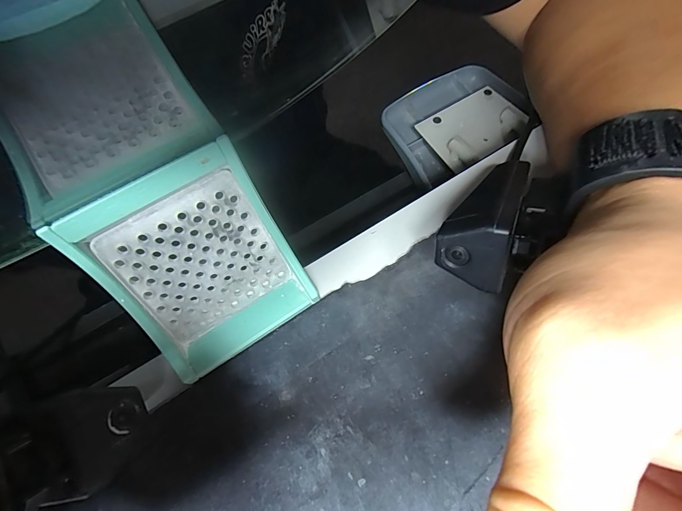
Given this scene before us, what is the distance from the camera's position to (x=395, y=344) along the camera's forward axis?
0.562 feet

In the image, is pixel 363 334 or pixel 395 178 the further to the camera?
pixel 395 178

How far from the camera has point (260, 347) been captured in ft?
0.565

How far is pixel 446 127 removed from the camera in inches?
12.40

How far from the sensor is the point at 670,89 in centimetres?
13.0

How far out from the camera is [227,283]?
16.9cm

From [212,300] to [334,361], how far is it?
66mm

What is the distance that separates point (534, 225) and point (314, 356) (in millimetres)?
115

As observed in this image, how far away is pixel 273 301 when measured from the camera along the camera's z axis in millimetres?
176

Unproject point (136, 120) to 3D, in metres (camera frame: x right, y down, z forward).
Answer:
(-0.086, -0.057, 0.146)

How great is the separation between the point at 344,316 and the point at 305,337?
22 mm

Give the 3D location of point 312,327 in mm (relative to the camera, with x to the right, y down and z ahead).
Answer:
(-15, 37, 176)

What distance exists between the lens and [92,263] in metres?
0.137

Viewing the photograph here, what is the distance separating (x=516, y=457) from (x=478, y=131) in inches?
11.90

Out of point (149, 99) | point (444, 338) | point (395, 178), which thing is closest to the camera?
point (149, 99)

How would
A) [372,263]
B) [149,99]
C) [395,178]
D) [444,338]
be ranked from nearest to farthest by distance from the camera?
[149,99] → [444,338] → [372,263] → [395,178]

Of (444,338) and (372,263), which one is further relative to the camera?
(372,263)

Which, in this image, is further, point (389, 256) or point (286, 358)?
point (389, 256)

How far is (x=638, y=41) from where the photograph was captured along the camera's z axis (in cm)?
15.2

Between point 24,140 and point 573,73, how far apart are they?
0.811ft

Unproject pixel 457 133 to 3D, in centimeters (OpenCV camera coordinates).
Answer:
(10.5, -10.9, 31.0)

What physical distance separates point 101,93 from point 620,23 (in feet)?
0.785

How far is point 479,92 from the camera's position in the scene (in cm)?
33.5
